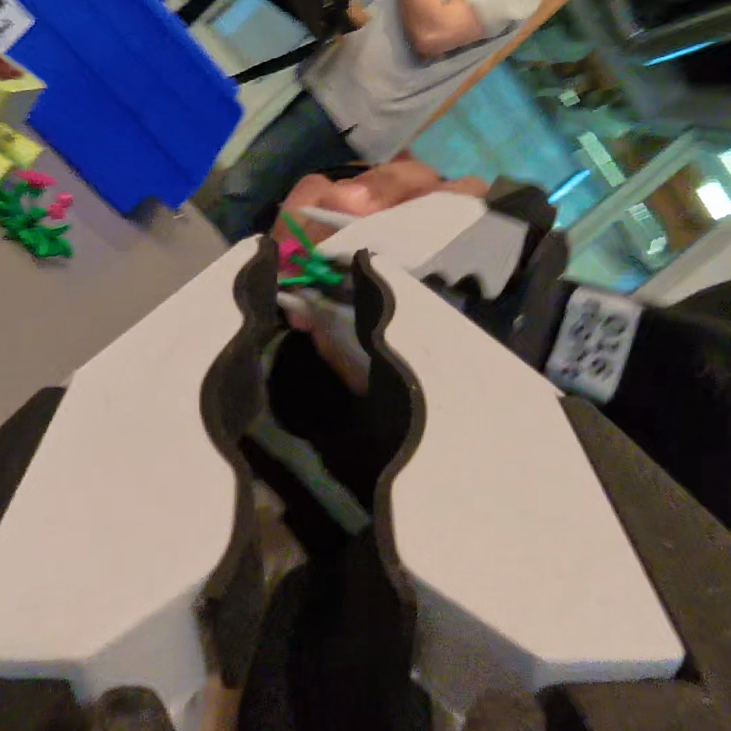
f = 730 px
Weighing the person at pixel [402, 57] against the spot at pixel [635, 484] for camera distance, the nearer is the spot at pixel [635, 484].
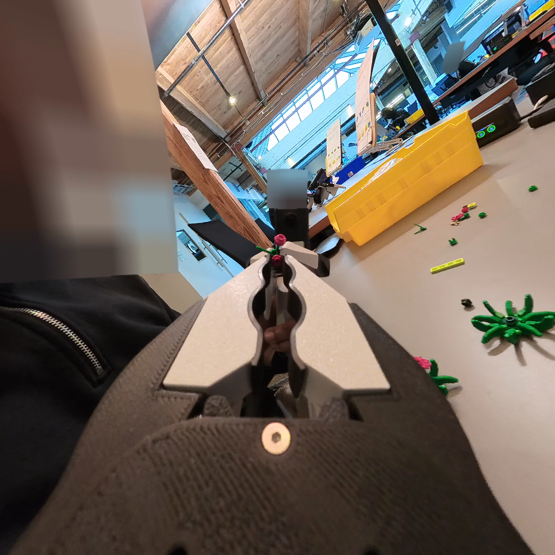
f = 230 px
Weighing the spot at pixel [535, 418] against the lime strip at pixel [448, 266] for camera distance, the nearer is the spot at pixel [535, 418].
